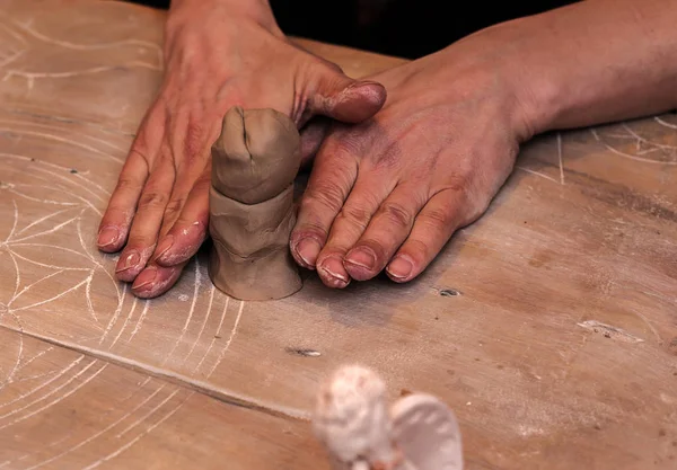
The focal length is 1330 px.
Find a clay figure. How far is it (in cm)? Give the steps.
Location: (254, 205)
Edges: (252, 298), (256, 111)
Span in the image = √((256 − 252)² + (298 − 111)²) = 187 px
Physical span ≈ 11.0 cm
Distance from the camera = focal length × physical span ÷ span in the image = 1330 × 11.0 ÷ 187 = 78.2 cm
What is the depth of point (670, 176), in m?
0.90
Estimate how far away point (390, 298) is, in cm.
80.3
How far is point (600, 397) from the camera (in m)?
0.74
